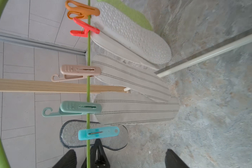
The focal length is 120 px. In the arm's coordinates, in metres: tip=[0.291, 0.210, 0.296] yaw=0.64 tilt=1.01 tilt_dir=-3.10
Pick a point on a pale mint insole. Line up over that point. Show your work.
Pale mint insole: pixel (124, 8)
Spot straight below the gripper: (219, 114)
Error right in the picture: about -0.112 m
Error up in the picture: about 0.212 m
Picture right, in the arm's axes = (cos(yaw), sin(yaw)) = (cos(0.64), sin(0.64)) = (0.802, 0.597)
Picture up, in the arm's axes = (-sin(yaw), cos(yaw)) = (-0.597, 0.802)
Move = error right * picture right + error up * picture up = -0.112 * (0.802, 0.597) + 0.212 * (-0.597, 0.802) = (-0.216, 0.103) m
Goal = tip + move = (0.291, 0.210) + (-0.216, 0.103) = (0.075, 0.313) m
Distance to move = sqrt((-0.216)^2 + 0.103^2) = 0.239 m
Lined up already (within 0.02 m)? 0.239 >= 0.02, so no
